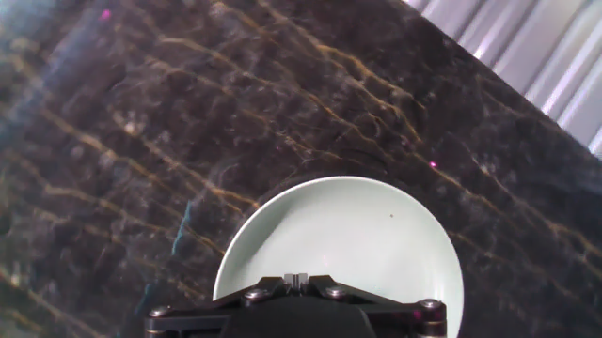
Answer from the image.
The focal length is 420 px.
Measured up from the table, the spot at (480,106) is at 0.0 inches.
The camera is 13.6 inches above the table.
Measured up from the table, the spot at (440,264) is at 0.8 inches.
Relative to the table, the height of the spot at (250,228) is 0.9 inches.
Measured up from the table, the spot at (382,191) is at 0.9 inches.
